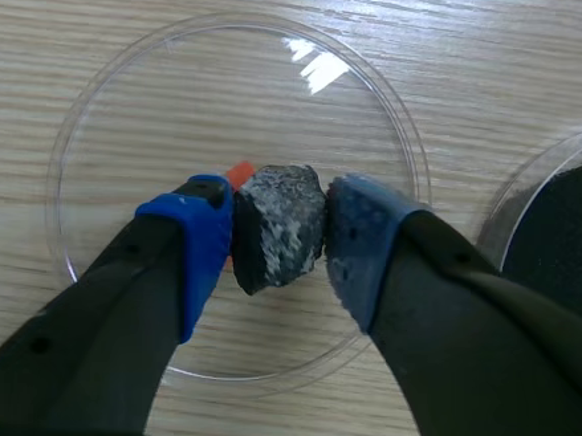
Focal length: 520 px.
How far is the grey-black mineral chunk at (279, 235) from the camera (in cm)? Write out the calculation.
True size: about 3.2 cm
Edge pixels: (279, 166), (279, 285)
Apparent size = 285 - 166 = 119 px
Depth = focal length * true size / apparent size = 520 * 3.2 / 119 = 14.0 cm
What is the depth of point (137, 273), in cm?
9.2
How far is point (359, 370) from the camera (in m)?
0.14
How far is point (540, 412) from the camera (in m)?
0.07
